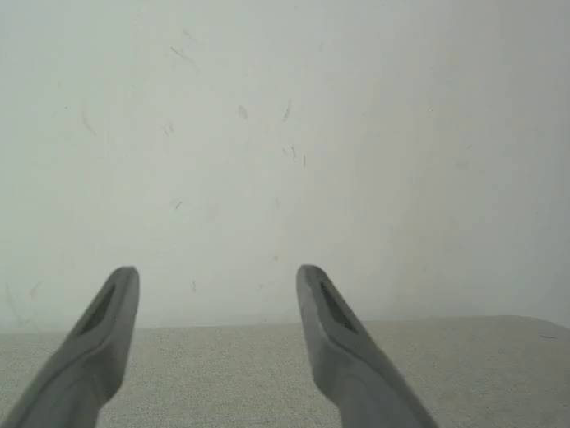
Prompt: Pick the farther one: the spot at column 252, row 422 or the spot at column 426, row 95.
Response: The spot at column 426, row 95 is deeper.

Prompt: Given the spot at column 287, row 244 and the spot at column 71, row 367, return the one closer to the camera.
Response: The spot at column 71, row 367, I think.

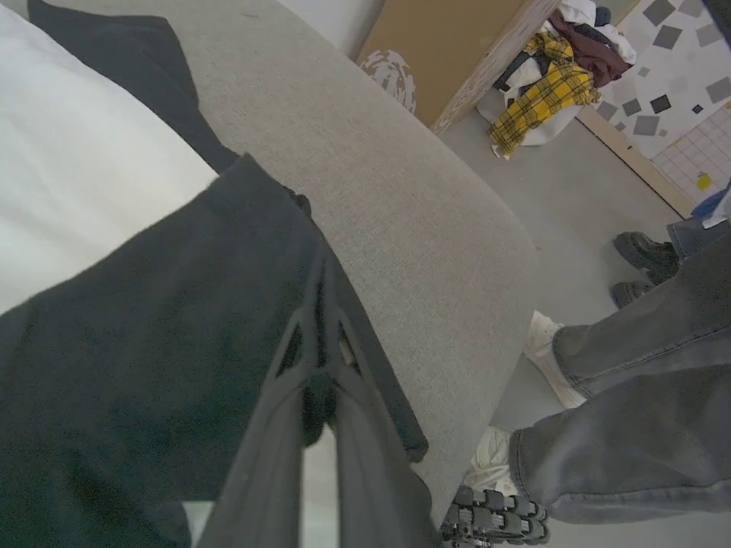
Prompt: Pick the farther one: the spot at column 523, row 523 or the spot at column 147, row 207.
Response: The spot at column 523, row 523 is deeper.

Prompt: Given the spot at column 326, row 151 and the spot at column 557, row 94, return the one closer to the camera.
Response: The spot at column 326, row 151, I think.

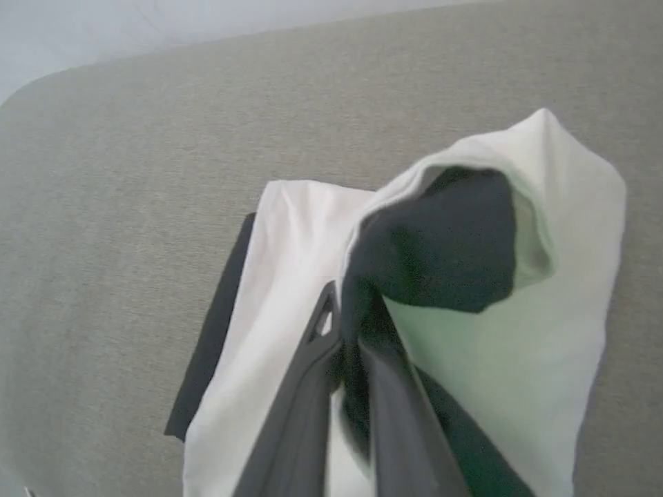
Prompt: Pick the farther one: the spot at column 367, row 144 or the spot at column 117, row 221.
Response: The spot at column 117, row 221 is deeper.

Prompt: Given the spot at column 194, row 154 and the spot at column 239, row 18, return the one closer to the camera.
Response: The spot at column 194, row 154, I think.

